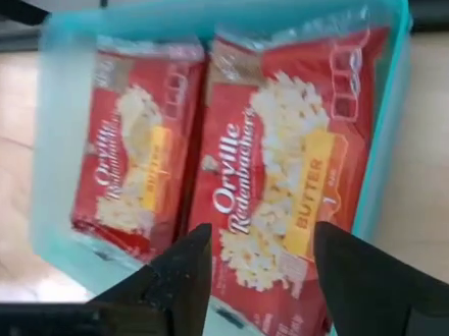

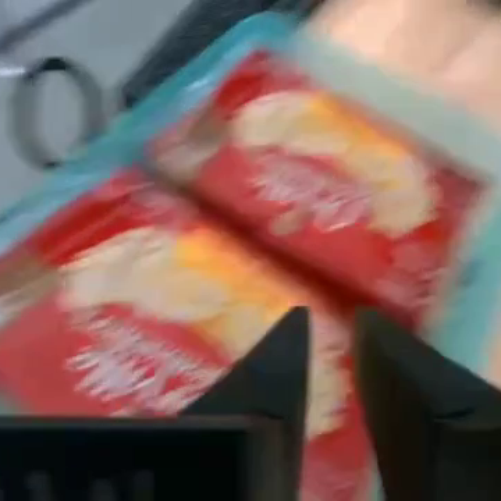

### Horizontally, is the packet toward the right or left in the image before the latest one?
Left

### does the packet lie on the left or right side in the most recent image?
Right

